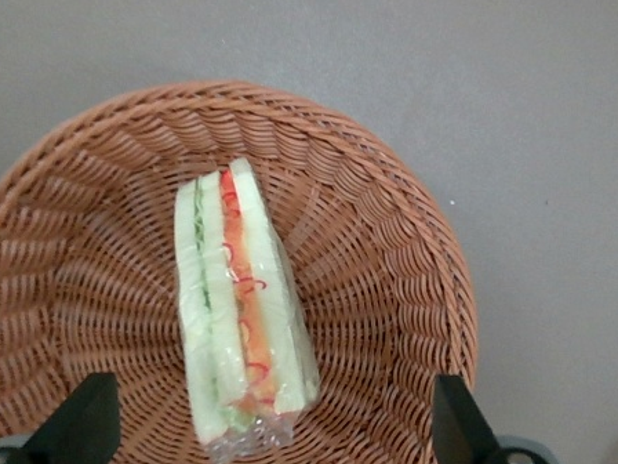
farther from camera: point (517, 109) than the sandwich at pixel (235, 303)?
yes
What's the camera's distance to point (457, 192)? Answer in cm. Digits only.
34.3
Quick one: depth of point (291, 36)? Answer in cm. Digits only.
32.9
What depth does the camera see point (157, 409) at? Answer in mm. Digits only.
345
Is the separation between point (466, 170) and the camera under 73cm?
yes
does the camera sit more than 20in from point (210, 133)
no
